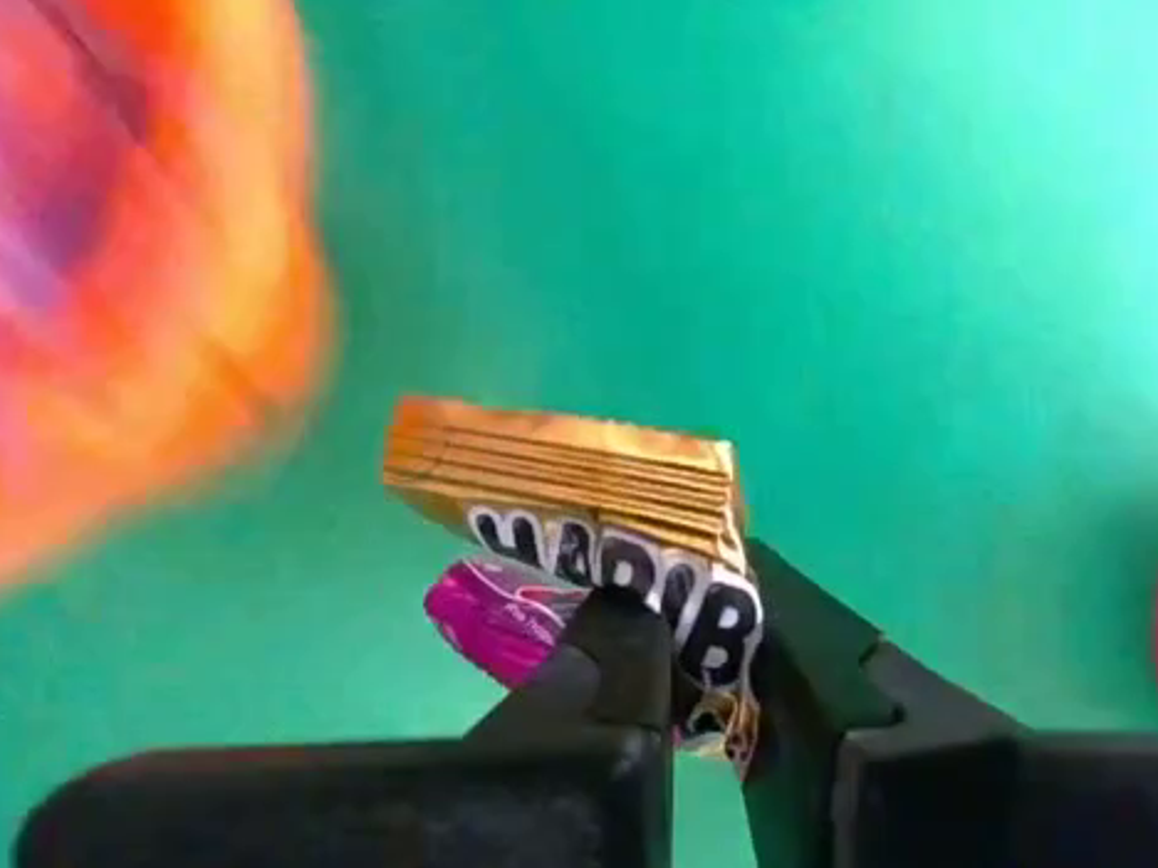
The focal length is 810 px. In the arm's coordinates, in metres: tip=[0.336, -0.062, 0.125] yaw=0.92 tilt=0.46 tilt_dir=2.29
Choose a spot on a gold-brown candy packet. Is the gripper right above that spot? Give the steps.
Gold-brown candy packet: at (567, 480)
Going straight down, the gripper lands at: (626, 541)
Error right in the picture ≈ -0.020 m
Error up in the picture ≈ 0.011 m
Picture right, in the arm's axes = (cos(yaw), sin(yaw)) = (cos(0.92), sin(0.92)) = (0.606, 0.796)
Picture up, in the arm's axes = (-sin(yaw), cos(yaw)) = (-0.796, 0.606)
Move = error right · picture right + error up · picture up = -0.020 · (0.606, 0.796) + 0.011 · (-0.796, 0.606) = (-0.021, -0.009) m
Goal = tip + move = (0.336, -0.062) + (-0.021, -0.009) = (0.315, -0.071) m
Length of the move = √((-0.021)² + (-0.009)²) = 0.023 m
Lined up (within 0.02 m)? 0.023 ≥ 0.02, so no
